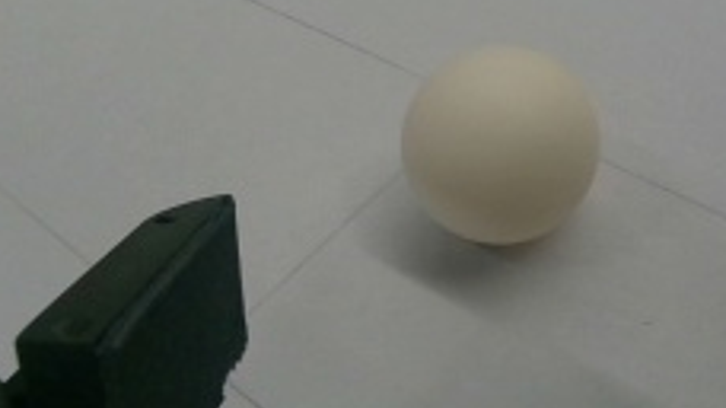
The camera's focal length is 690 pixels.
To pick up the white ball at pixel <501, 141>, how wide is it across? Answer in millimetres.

37

